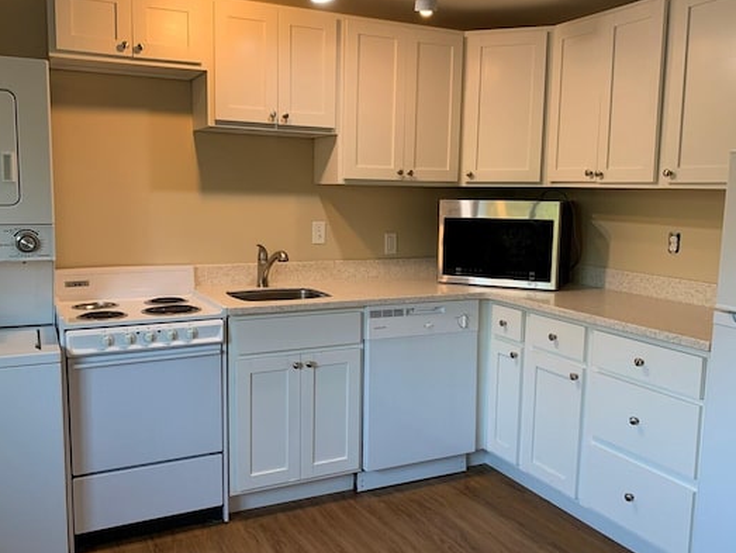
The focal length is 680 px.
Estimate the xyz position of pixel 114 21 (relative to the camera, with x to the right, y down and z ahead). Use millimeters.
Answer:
(-1004, -1009, 2678)

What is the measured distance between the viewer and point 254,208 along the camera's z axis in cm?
335

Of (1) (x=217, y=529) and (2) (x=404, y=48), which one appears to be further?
(2) (x=404, y=48)

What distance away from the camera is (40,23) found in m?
2.83

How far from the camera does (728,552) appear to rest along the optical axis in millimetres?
2116

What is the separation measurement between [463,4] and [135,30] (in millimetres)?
1574

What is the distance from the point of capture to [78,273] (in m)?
2.92

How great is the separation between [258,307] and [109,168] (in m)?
0.98

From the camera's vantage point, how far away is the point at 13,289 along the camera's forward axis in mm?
2672

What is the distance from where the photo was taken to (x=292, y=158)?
11.2 feet

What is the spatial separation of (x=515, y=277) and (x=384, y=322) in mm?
731

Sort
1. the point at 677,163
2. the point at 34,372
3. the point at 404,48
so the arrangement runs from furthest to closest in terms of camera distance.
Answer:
the point at 404,48
the point at 677,163
the point at 34,372

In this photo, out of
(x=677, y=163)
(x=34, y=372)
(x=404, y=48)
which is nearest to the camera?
(x=34, y=372)

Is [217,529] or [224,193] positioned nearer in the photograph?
[217,529]

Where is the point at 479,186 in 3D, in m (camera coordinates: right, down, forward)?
(0.57, -0.46, 3.49)

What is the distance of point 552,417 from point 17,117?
2.39 meters

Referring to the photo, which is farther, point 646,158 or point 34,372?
point 646,158

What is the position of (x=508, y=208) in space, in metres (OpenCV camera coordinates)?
(0.68, -0.32, 3.28)

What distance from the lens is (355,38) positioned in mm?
3141

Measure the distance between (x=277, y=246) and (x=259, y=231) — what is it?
0.13 metres

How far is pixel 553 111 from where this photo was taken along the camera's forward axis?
10.6ft

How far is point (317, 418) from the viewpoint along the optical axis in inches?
115

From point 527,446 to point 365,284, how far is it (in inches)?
42.8
